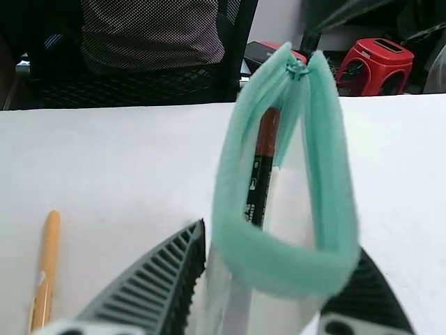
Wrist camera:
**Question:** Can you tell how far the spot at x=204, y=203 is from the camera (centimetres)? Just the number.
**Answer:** 33.3

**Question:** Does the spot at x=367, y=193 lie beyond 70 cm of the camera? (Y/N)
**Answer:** N.

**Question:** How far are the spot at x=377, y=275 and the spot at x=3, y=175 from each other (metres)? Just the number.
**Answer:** 0.391

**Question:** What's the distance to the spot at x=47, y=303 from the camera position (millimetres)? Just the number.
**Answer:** 251

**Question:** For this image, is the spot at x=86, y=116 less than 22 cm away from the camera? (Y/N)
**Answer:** N.

